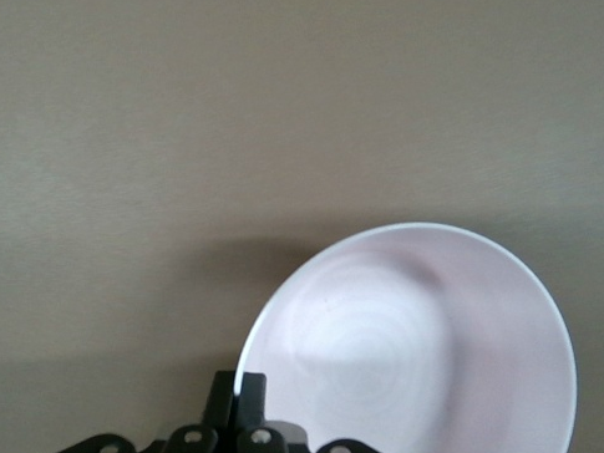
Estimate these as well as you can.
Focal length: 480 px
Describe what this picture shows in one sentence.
A black gripper is at the rim of a pale pink bowl, against a plain beige-brown surface.
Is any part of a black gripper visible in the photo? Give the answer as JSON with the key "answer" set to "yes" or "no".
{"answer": "yes"}
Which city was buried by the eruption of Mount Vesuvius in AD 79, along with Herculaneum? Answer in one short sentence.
Pompeii was buried along with Herculaneum.
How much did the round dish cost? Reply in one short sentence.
The photo doesn't show what it cost, so I can't tell.
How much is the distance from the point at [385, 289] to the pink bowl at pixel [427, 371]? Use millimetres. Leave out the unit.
39
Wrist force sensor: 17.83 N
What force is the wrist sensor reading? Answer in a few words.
17.83 N
